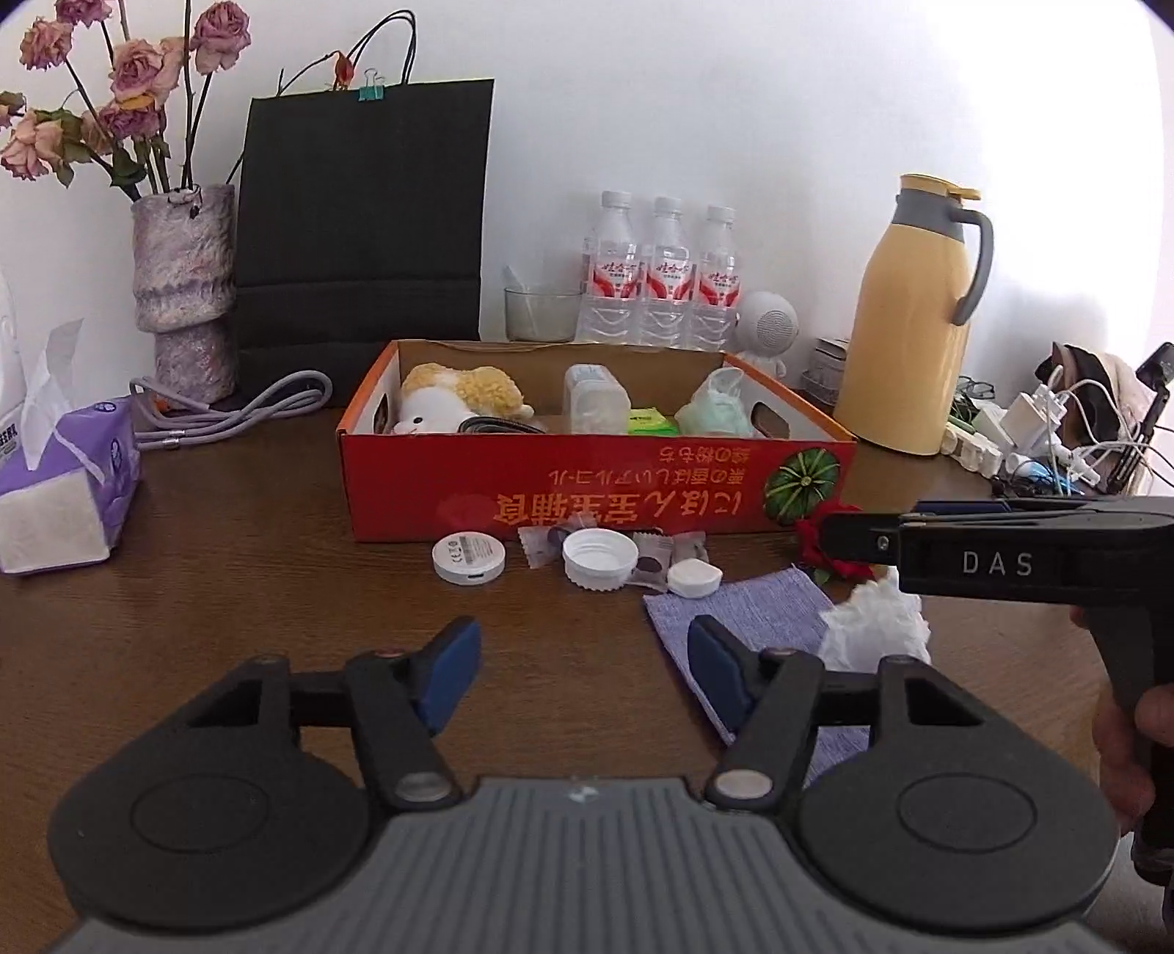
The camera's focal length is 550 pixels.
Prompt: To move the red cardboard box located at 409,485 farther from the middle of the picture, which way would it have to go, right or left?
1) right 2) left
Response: 2)

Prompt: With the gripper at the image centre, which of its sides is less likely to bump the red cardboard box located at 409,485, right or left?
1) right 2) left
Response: 1)

